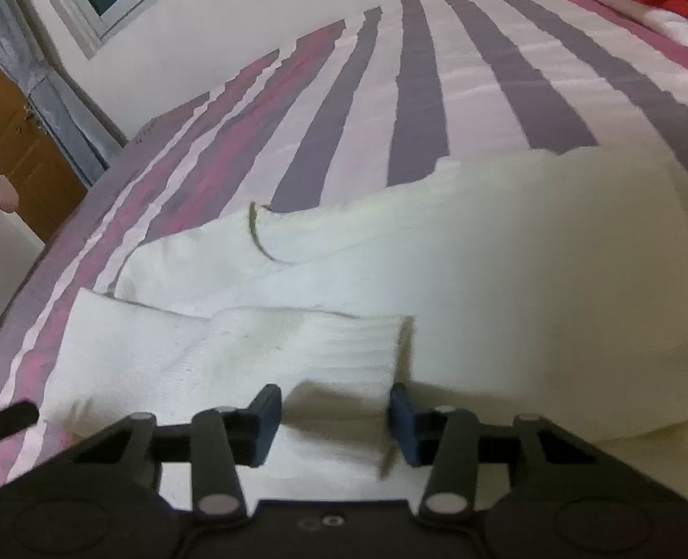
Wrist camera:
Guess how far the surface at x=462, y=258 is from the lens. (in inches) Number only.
7.3

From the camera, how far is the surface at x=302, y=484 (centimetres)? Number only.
14.3

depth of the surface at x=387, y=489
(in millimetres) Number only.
129

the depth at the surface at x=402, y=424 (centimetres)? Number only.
11.2

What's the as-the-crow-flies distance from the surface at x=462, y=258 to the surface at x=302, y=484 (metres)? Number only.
0.129

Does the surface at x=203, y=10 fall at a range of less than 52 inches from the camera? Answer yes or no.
yes

